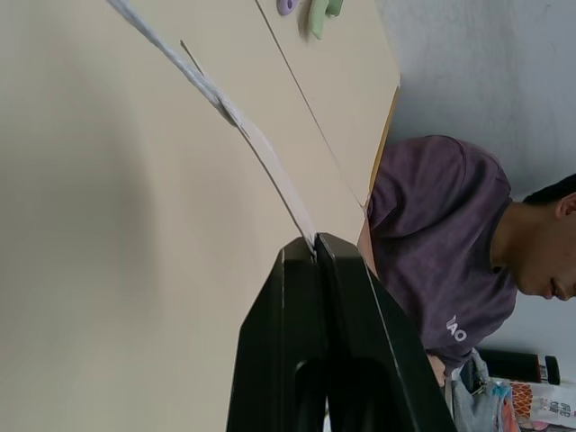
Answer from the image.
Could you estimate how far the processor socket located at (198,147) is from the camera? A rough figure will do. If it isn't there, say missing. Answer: missing
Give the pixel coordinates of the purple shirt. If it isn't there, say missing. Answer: (432,225)
